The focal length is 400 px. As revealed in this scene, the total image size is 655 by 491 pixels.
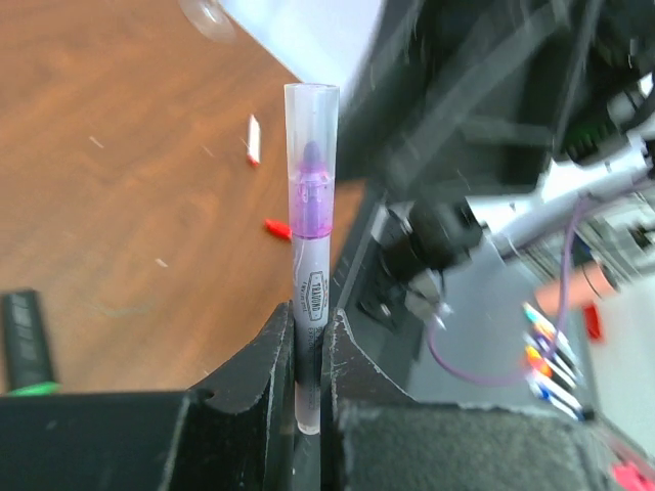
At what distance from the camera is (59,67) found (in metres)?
0.405

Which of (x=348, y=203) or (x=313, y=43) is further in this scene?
(x=313, y=43)

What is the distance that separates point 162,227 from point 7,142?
14.2 cm

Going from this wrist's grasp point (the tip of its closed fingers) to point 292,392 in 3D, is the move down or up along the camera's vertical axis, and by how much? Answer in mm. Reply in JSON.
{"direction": "down", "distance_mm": 21}

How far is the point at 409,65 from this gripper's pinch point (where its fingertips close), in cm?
10.3

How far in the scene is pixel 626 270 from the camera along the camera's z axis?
4.062 ft

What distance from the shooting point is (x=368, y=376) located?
83mm

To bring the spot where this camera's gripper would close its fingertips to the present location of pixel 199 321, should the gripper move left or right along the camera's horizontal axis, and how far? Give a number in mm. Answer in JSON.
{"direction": "left", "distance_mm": 117}

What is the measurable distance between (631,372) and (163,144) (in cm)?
269.6

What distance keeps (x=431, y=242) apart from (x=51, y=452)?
0.464 m

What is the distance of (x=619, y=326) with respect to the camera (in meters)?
2.452

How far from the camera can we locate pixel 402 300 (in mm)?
550

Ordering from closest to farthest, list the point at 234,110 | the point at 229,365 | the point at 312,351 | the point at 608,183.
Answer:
the point at 229,365 < the point at 312,351 < the point at 234,110 < the point at 608,183

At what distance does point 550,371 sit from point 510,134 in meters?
0.661

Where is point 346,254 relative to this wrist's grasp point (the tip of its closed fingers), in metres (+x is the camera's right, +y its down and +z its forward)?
(0.025, -0.017, 0.393)

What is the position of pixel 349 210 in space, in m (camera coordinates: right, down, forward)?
(0.023, -0.057, 0.589)

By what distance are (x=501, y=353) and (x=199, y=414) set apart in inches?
27.02

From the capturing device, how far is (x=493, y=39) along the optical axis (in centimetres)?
12.7

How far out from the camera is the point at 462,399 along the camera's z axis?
53.4cm

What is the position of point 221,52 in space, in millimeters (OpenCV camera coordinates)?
(-165, -287, 580)

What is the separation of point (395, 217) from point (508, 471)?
24.17 inches

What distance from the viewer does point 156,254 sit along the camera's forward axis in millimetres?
374

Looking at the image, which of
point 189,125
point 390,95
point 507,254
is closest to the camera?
point 390,95

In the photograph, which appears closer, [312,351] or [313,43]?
[312,351]

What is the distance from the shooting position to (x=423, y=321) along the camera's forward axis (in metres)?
0.559

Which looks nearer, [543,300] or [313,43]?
[313,43]

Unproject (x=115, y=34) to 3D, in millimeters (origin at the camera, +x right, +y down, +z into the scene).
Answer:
(-262, -257, 472)
